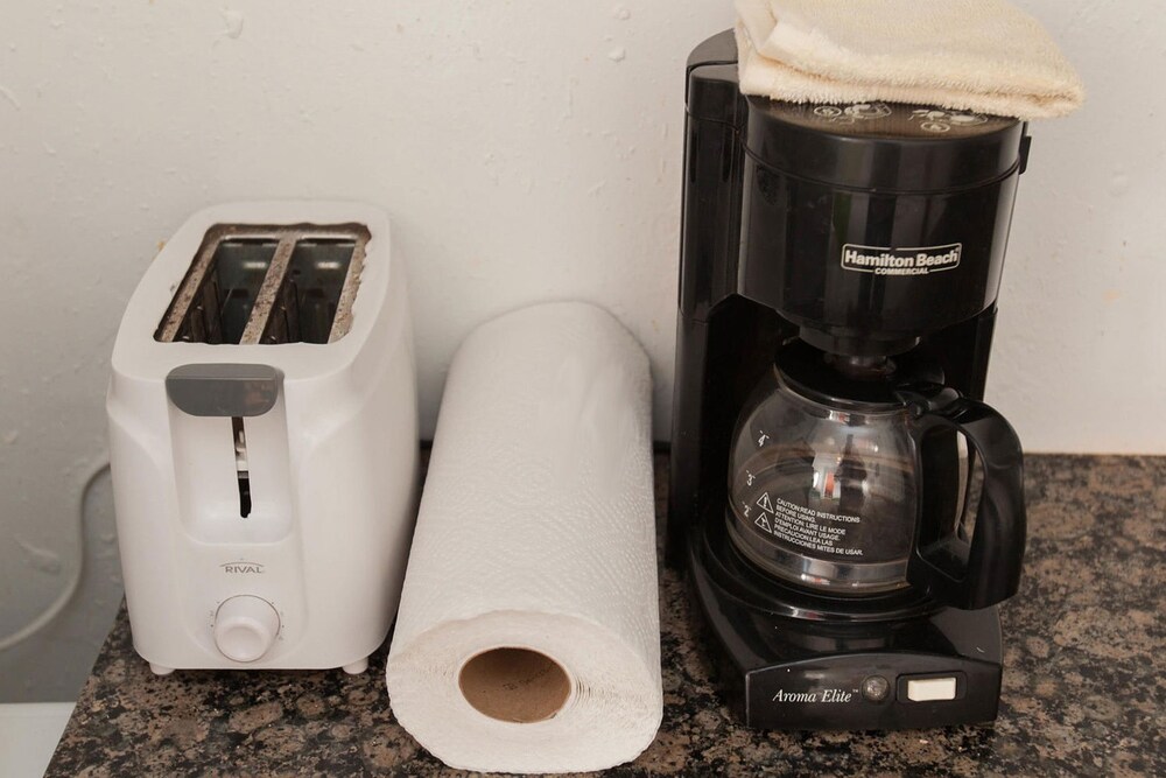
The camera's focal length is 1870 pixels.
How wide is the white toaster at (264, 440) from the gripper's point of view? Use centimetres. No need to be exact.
14 centimetres
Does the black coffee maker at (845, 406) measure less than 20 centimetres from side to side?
yes
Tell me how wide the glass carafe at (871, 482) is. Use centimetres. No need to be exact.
11 centimetres
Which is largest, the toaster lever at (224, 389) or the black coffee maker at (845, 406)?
the black coffee maker
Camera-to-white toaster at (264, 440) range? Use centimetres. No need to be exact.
85 centimetres
